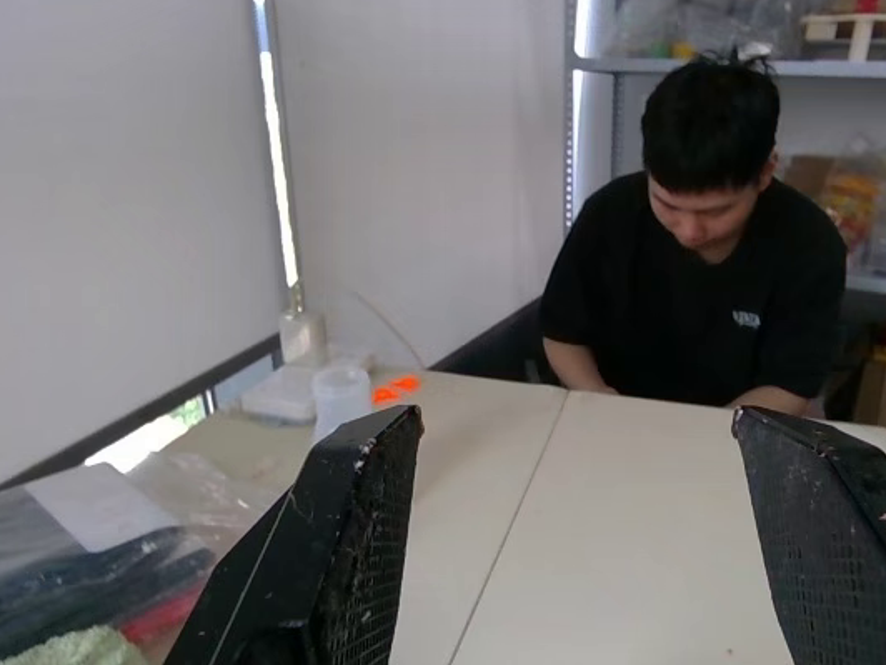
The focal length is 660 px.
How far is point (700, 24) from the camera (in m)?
1.55
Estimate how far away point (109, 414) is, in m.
0.83
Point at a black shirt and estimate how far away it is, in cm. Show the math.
Position in the image: (741, 330)
Opposite edges: (548, 282), (842, 297)
Size in the image = sqrt((842 - 548)^2 + (297 - 282)^2) = 294 px
Real size ≈ 46.3 cm
Depth = focal length * real size / size in the image = 660 * 46.3 / 294 = 103.9 cm
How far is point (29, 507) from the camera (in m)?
0.47
